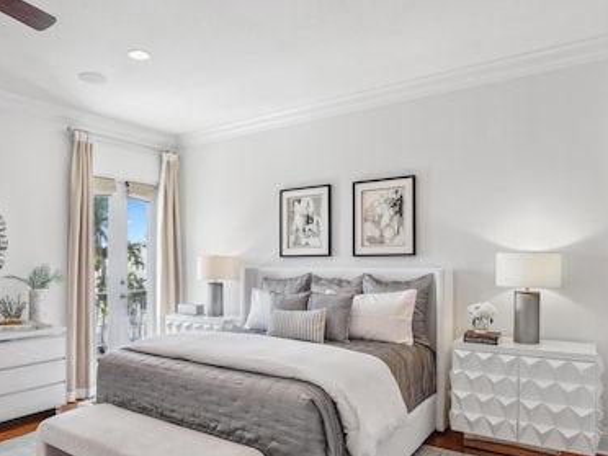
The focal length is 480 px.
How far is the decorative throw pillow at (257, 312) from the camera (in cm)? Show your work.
Edge pixels: (264, 289), (255, 330)
Physical size ≈ 36.6 cm
Apparent size = √((264 − 255)² + (330 − 289)²) = 42 px
Distance from the camera = focal length × physical size ÷ apparent size = 480 × 36.6 ÷ 42 = 418.3 cm
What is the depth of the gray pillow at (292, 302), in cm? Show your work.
Edge pixels: (270, 300), (308, 300)
Physical size ≈ 31.4 cm
Apparent size = 308 − 270 = 38 px
Distance from the camera = focal length × physical size ÷ apparent size = 480 × 31.4 ÷ 38 = 396.6 cm
